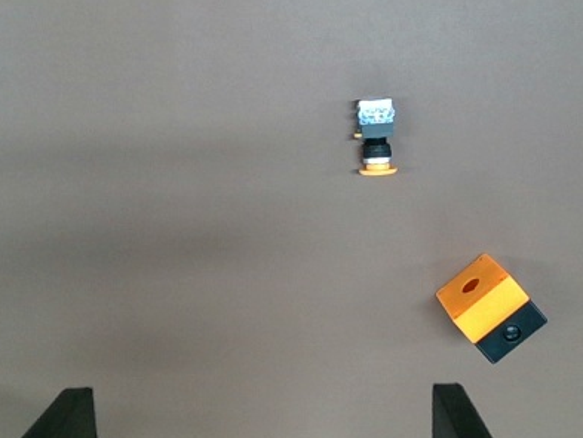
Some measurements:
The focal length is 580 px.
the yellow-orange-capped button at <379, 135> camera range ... 562 millimeters.
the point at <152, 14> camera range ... 560 millimeters.
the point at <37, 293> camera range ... 637 millimeters.
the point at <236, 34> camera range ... 564 millimeters.
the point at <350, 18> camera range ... 559 millimeters.
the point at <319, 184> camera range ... 603 millimeters.
